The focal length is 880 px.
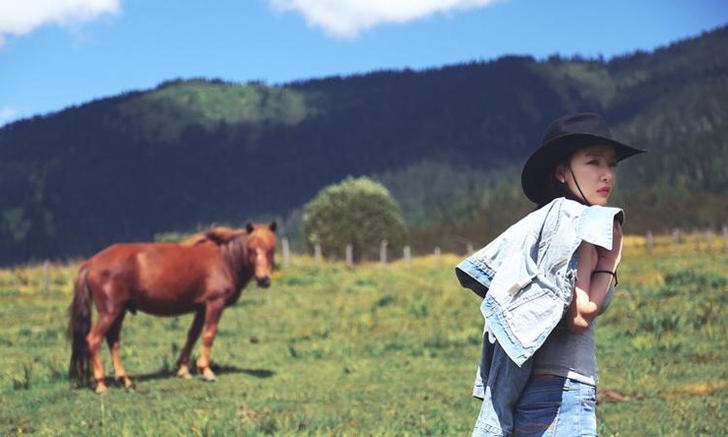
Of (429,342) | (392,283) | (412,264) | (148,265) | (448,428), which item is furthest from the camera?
(412,264)

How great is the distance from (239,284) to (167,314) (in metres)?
1.12

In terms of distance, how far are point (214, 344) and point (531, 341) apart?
13171 mm

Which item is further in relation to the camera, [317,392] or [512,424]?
[317,392]

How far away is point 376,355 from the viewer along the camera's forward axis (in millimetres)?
14031

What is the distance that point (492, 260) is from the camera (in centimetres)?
371

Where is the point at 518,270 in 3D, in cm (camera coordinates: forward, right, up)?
(351, 62, -21)

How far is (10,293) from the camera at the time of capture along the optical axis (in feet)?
94.6

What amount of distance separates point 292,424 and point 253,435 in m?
1.12

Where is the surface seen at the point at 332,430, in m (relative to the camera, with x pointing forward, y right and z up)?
(7.60, -0.28, -1.82)

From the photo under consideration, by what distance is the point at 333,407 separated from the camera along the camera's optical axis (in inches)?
380

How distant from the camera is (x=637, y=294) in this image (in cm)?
1892

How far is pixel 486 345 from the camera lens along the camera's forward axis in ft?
12.6

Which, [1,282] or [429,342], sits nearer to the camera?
[429,342]

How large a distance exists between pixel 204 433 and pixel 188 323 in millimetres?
12896

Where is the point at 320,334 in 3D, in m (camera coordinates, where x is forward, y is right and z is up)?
(16.59, -0.82, -2.17)

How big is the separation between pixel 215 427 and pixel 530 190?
4418 millimetres

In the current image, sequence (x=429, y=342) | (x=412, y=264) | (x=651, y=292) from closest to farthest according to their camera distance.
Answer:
(x=429, y=342)
(x=651, y=292)
(x=412, y=264)

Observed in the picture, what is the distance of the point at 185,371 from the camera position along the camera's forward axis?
481 inches

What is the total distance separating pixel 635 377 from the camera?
36.0 feet

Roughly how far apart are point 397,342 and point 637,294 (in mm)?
6556

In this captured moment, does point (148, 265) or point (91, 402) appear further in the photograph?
point (148, 265)

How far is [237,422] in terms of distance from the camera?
8.00 meters
